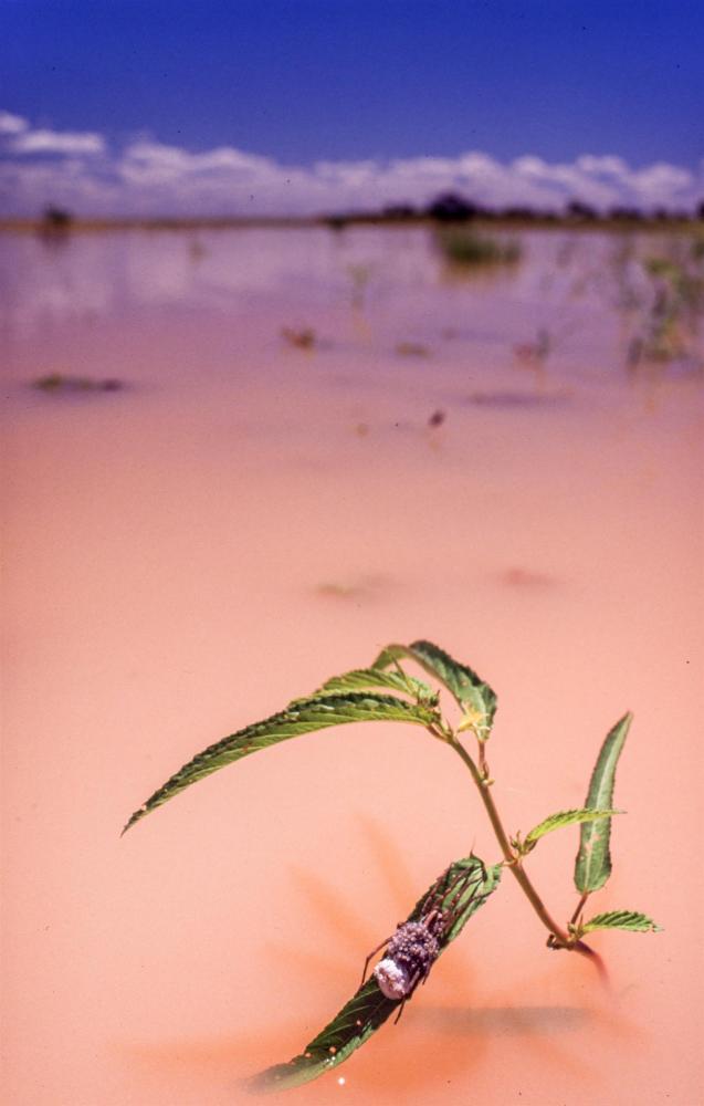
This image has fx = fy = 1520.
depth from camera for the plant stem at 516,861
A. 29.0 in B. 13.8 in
B
